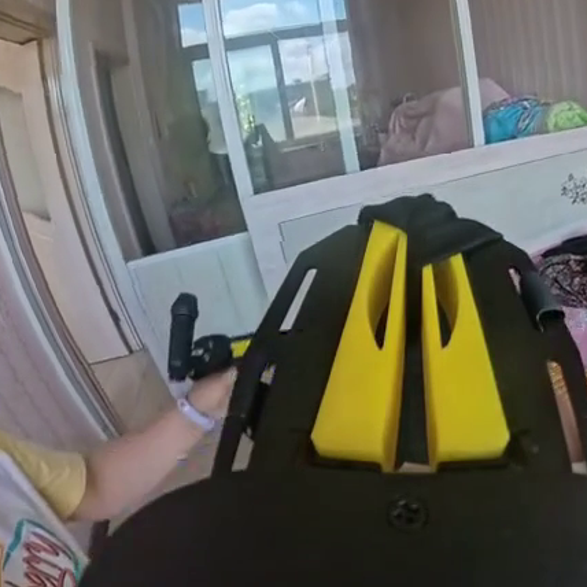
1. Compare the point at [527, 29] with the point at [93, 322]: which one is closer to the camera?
point at [527, 29]
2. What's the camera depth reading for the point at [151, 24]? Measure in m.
1.26
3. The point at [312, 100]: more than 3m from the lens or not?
Nope.
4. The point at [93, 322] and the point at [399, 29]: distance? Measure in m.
3.00
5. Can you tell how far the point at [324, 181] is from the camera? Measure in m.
1.37
